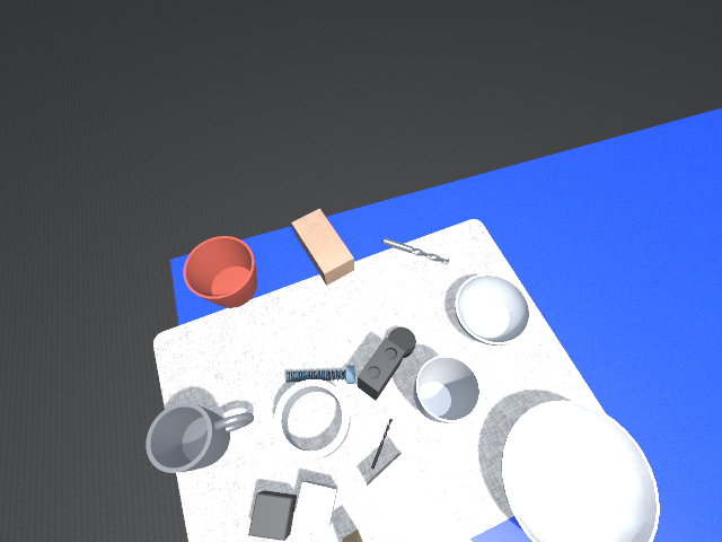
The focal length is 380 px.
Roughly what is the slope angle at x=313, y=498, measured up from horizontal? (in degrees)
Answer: ~0°
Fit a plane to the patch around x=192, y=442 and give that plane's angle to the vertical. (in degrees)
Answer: ~90°
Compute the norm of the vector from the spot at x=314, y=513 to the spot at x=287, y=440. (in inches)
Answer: ~3 inches
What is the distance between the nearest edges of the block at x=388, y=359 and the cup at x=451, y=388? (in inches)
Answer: ~1 inch
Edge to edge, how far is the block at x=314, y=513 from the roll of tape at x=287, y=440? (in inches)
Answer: ~1 inch
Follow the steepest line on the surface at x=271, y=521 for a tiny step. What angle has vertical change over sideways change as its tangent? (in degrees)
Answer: ~0°
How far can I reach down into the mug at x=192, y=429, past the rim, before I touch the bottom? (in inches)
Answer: ~3 inches
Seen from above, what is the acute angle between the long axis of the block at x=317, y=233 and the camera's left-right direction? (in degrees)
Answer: ~58°
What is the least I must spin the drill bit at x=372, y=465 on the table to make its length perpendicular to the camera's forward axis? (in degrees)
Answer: ~66°
